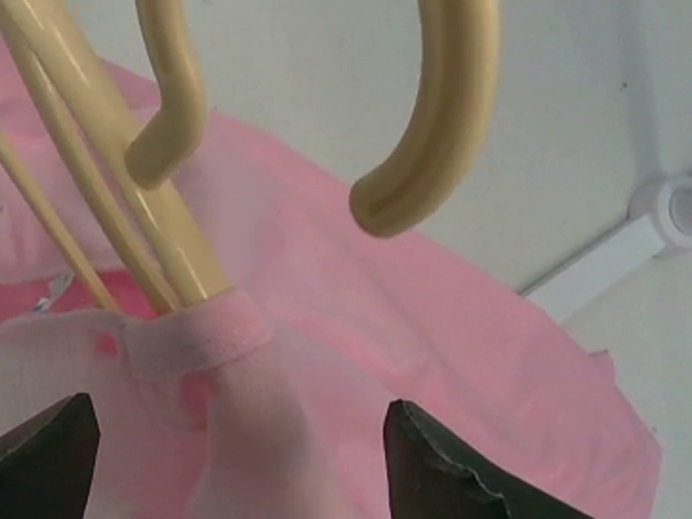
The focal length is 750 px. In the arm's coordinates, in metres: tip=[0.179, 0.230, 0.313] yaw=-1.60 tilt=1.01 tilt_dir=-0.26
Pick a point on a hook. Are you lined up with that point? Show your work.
Hook: pixel (433, 50)
Where the gripper would land if lowered straight down: (234, 410)
Error right in the image ≈ 0.001 m
Error up in the image ≈ 0.045 m
Image right, in the arm's axes = (cos(yaw), sin(yaw)) = (cos(-1.60), sin(-1.60)) = (-0.029, -1.000)
Image up, in the arm's axes = (-sin(yaw), cos(yaw)) = (1.000, -0.029)
Move = error right × image right + error up × image up = 0.001 × (-0.029, -1.000) + 0.045 × (1.000, -0.029) = (0.045, -0.002) m
Target = tip + move = (0.179, 0.230) + (0.045, -0.002) = (0.224, 0.228) m
Length of the move = √(0.045² + (-0.002)²) = 0.045 m
Lined up (within 0.02 m)? 0.045 ≥ 0.02, so no
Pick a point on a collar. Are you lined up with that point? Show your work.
Collar: pixel (201, 336)
Where the gripper would land if lowered straight down: (234, 410)
Error right in the image ≈ -0.007 m
Error up in the image ≈ 0.015 m
Image right, in the arm's axes = (cos(yaw), sin(yaw)) = (cos(-1.60), sin(-1.60)) = (-0.029, -1.000)
Image up, in the arm's axes = (-sin(yaw), cos(yaw)) = (1.000, -0.029)
Move = error right × image right + error up × image up = -0.007 × (-0.029, -1.000) + 0.015 × (1.000, -0.029) = (0.015, 0.007) m
Target = tip + move = (0.179, 0.230) + (0.015, 0.007) = (0.194, 0.237) m
Length of the move = √(0.015² + 0.007²) = 0.017 m
Lined up (within 0.02 m)? 0.017 < 0.02, so yes
